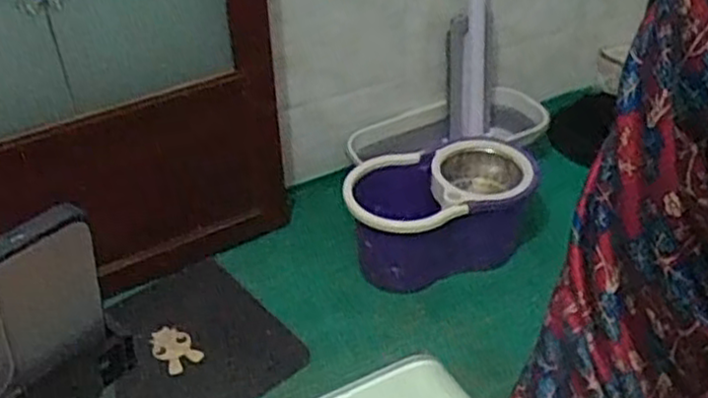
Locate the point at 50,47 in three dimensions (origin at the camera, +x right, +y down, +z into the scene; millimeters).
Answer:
(-575, -287, 1423)

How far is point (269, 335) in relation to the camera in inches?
65.35

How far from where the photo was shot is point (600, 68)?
9.096ft

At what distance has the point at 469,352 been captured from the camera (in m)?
1.717

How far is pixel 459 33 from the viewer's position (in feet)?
7.243

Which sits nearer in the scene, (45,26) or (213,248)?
(45,26)

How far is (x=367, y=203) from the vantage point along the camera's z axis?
164.7 cm

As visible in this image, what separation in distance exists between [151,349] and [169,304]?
0.338 feet

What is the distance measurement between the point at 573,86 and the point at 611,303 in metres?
2.520

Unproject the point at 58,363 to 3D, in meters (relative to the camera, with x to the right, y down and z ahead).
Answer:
(-0.128, 0.071, 0.326)

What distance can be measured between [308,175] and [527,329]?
2.690 ft

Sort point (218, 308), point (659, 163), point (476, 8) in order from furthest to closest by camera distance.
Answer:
1. point (476, 8)
2. point (218, 308)
3. point (659, 163)

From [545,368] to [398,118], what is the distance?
1.826 m

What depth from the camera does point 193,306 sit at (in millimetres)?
1663

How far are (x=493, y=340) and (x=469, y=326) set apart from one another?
6.3cm

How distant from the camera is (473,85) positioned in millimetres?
2323

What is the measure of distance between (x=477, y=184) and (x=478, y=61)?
25.15 inches

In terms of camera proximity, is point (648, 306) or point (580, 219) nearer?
point (648, 306)

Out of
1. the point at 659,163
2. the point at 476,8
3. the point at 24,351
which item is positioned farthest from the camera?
the point at 476,8

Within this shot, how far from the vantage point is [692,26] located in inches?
7.43

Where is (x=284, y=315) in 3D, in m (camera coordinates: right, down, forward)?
(-0.158, 0.265, 1.703)

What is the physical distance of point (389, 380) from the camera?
0.575m
